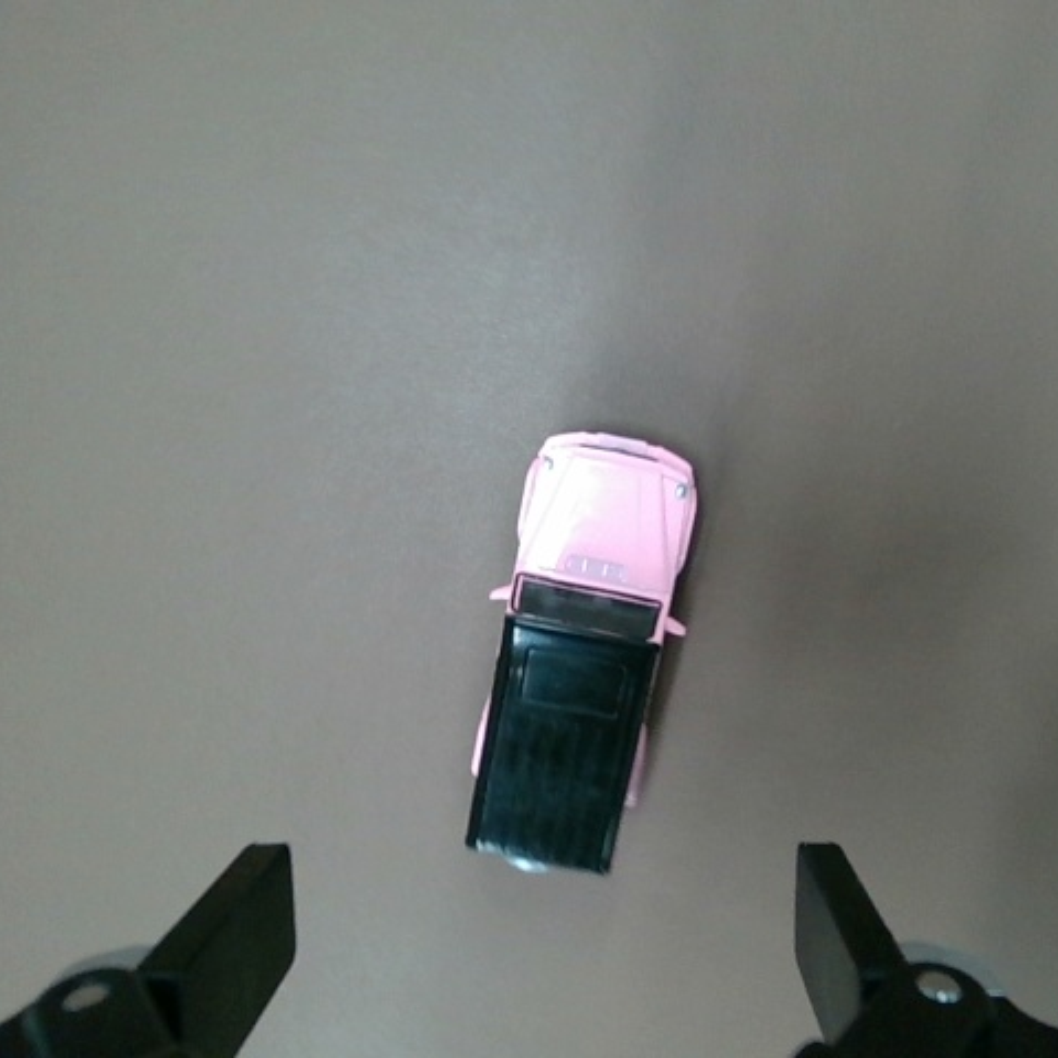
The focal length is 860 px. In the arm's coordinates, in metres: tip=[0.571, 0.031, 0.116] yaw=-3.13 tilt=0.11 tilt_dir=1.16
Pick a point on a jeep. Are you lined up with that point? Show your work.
Jeep: pixel (576, 675)
Spot straight below the gripper: (575, 710)
Gap right in the picture ≈ 0.000 m
Gap up in the picture ≈ 0.010 m
Picture right, in the arm's axes = (cos(yaw), sin(yaw)) = (cos(-3.13), sin(-3.13)) = (-1.000, -0.012)
Picture up, in the arm's axes = (-sin(yaw), cos(yaw)) = (0.012, -1.000)
Move = gap right * picture right + gap up * picture up = 0.000 * (-1.000, -0.012) + 0.010 * (0.012, -1.000) = (0.000, -0.010) m
Goal = tip + move = (0.571, 0.031) + (0.000, -0.010) = (0.571, 0.021) m
Distance to move = sqrt(0.000^2 + (-0.010)^2) = 0.010 m
Lined up (within 0.02 m)? 0.010 < 0.02, so yes
